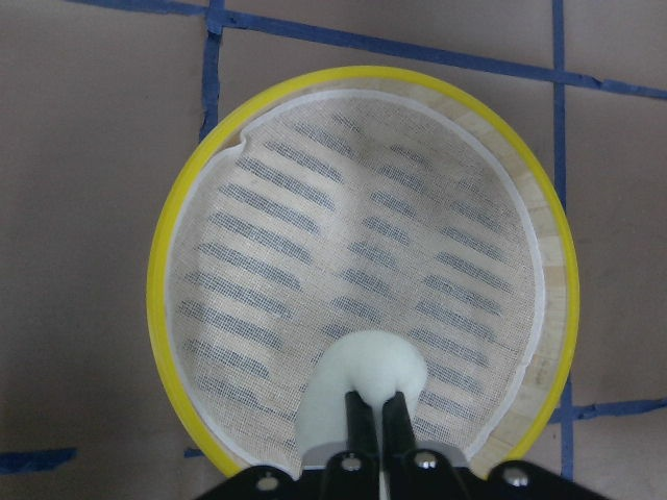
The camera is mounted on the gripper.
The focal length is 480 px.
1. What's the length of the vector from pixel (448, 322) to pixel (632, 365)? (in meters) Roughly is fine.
About 0.17 meters apart.
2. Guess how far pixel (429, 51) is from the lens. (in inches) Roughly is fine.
It's roughly 12 inches from the lens.
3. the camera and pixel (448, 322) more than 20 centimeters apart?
yes
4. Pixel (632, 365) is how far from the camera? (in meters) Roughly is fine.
Estimated at 0.35 meters.
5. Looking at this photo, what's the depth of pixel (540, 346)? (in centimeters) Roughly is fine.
About 27 centimeters from the camera.
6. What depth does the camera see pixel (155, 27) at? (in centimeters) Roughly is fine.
It's roughly 26 centimeters from the lens.
